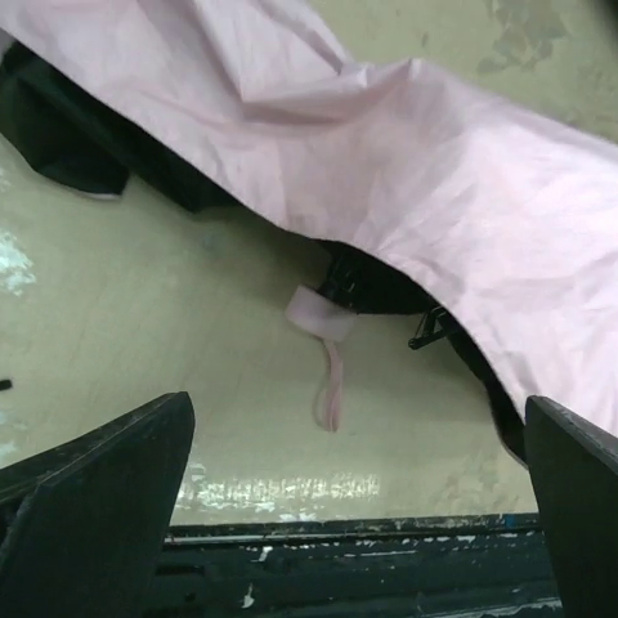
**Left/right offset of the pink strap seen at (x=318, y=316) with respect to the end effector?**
0.035 m left.

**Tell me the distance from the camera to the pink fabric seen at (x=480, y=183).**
About 0.216 m.

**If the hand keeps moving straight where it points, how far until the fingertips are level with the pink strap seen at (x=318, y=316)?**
About 0.153 m.

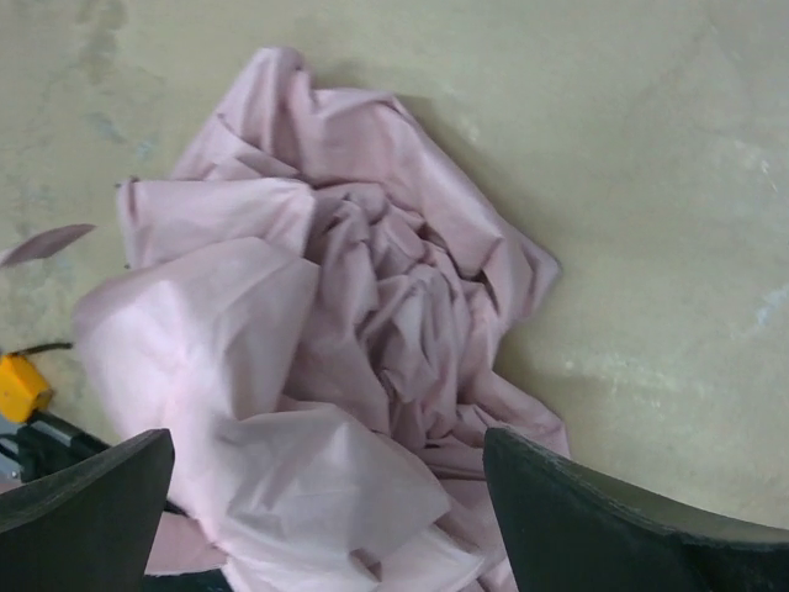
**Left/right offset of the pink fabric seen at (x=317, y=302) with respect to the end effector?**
0.003 m left.

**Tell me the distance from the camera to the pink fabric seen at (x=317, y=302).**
About 0.210 m.

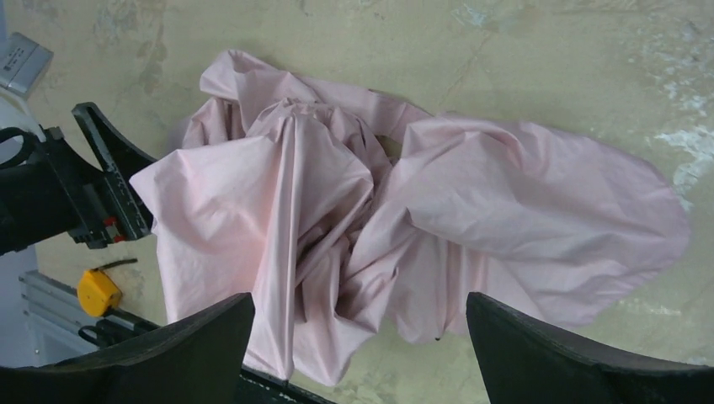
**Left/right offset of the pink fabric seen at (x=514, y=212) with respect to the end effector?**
0.076 m right.

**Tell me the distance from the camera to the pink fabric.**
About 0.176 m.

